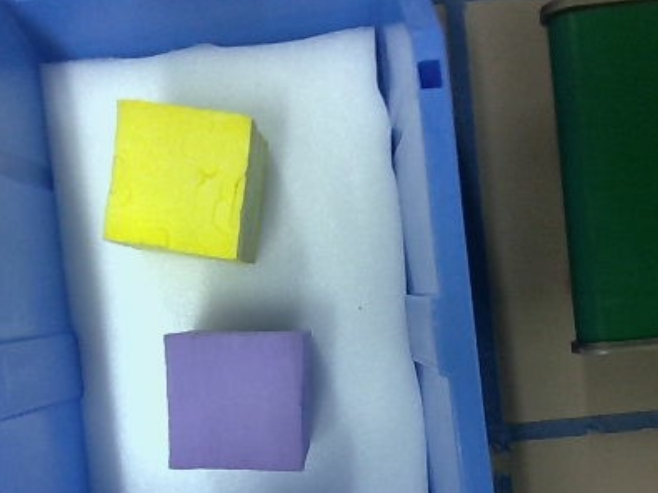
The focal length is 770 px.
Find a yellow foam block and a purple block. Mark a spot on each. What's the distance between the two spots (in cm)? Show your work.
Yellow foam block: pixel (187, 174), depth: about 32.8 cm
Purple block: pixel (235, 382), depth: about 33.0 cm
Difference in the image plane: about 9.1 cm
Depth difference = 33.0 - 32.8 = 0.2 cm
Total distance = sqrt(difference in the image plane^2 + depth difference^2) = sqrt(9.1^2 + 0.2^2) = 9.1 cm
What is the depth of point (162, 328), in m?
0.39
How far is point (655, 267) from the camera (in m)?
0.35
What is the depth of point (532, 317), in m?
0.42
